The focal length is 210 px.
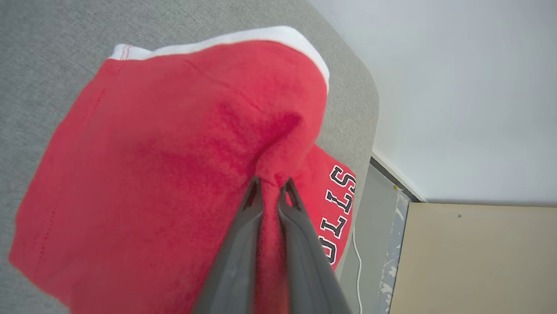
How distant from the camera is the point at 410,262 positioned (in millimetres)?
1012

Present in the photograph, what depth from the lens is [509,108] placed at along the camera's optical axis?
459mm

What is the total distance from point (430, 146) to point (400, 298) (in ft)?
2.451

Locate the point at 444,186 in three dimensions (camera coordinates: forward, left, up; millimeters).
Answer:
(833, -666, -63)

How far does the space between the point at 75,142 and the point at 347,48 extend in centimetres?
37.6

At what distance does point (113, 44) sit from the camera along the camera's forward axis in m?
0.161

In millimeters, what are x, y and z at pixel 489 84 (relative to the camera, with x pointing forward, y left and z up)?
(434, -453, 185)

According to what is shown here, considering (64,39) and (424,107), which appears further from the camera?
(424,107)

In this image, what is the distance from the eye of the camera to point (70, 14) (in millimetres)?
146

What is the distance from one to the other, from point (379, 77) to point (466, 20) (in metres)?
0.189

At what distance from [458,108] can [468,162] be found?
254 millimetres

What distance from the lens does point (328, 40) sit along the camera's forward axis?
31.7 centimetres

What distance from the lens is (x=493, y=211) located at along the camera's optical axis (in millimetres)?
839

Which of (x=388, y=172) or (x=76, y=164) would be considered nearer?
(x=76, y=164)

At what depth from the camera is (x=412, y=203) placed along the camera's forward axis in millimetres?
1097

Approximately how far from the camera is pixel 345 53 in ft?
1.124

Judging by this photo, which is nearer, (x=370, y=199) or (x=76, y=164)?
(x=76, y=164)
